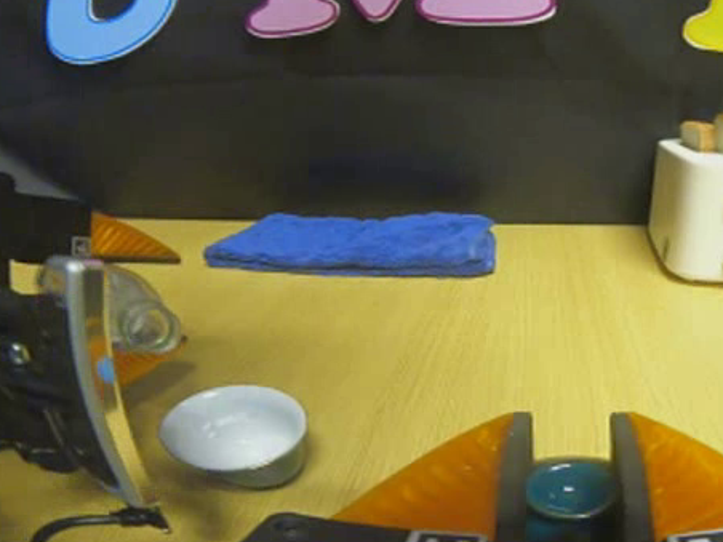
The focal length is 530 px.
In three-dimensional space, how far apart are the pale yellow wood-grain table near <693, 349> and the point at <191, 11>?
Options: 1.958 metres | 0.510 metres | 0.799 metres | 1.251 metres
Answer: 0.799 metres
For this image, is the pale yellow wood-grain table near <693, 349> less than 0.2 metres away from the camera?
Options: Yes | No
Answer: No
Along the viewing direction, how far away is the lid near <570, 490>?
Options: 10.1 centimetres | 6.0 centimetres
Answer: 10.1 centimetres
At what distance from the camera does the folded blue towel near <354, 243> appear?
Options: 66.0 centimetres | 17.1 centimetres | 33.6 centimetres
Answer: 66.0 centimetres
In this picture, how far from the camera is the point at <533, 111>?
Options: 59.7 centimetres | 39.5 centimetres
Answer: 59.7 centimetres
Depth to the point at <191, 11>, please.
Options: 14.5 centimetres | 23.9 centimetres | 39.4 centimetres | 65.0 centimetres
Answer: 65.0 centimetres
